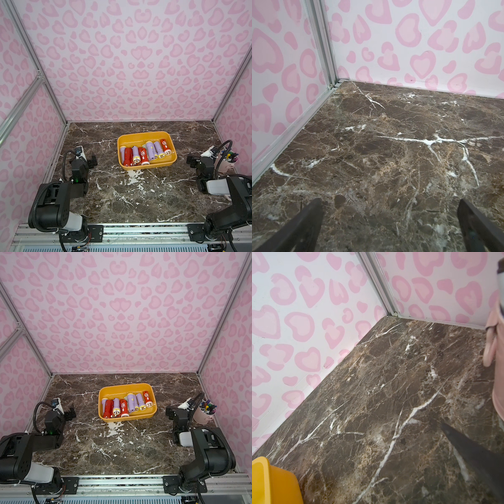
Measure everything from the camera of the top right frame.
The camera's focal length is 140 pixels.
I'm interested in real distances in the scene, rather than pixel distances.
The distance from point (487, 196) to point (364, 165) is 19 centimeters.
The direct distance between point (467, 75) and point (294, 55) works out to 46 centimeters.
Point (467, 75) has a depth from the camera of 39 centimeters.
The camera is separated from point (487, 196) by 19 centimeters.
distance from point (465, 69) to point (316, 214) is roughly 46 centimeters
